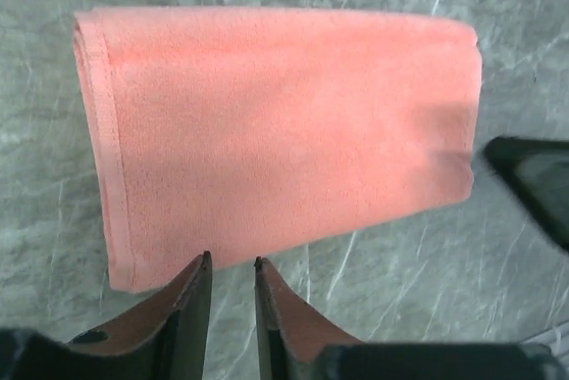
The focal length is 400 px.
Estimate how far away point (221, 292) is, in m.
0.231
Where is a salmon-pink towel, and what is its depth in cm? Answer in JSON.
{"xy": [255, 132], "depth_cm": 19.7}
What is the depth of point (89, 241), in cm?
18.8
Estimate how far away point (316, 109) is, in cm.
21.4
